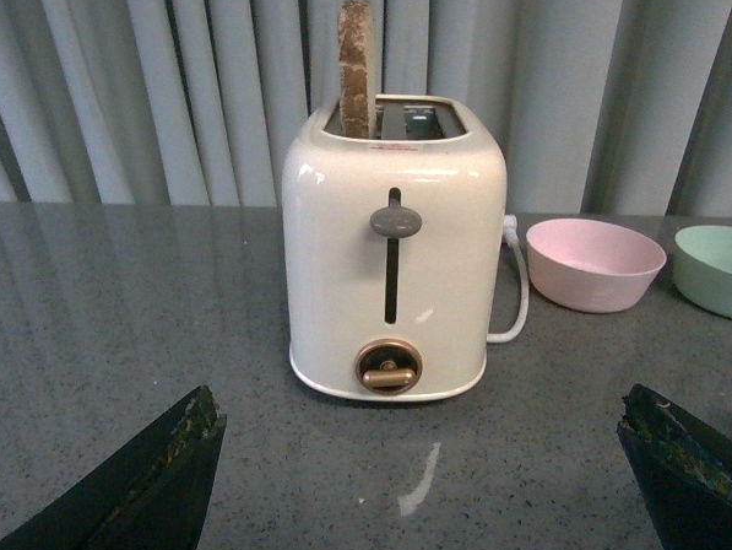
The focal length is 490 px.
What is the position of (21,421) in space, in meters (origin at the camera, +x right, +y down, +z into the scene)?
(-0.207, 0.088, 0.289)

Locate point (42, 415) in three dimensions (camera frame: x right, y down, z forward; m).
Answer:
(-0.198, 0.086, 0.295)

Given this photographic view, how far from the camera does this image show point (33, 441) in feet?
0.906

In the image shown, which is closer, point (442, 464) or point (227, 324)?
point (442, 464)

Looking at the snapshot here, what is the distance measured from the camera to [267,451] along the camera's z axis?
0.272m

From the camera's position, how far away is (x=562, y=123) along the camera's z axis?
56.0 centimetres

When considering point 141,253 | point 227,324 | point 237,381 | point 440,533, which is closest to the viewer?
point 440,533

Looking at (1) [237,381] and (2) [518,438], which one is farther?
(1) [237,381]

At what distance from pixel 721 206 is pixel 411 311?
561mm

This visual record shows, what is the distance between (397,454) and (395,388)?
0.124 feet

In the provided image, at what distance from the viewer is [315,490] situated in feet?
0.821

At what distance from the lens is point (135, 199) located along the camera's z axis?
63.9 centimetres

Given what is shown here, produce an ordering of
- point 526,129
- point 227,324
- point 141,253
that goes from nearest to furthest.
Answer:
point 227,324, point 141,253, point 526,129

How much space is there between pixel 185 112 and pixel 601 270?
484 mm

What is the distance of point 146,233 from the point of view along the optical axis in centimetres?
53.7

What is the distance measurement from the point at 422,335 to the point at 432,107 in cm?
20.9

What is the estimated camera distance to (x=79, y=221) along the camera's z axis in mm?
564

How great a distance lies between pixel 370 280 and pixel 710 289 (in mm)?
321

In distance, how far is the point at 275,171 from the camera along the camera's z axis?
0.611 metres

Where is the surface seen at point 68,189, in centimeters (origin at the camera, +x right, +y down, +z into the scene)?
(-38.6, -11.0, 63.5)

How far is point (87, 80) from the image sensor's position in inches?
21.56

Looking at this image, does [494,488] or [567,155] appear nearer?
[494,488]

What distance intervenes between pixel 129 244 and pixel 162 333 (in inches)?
7.23
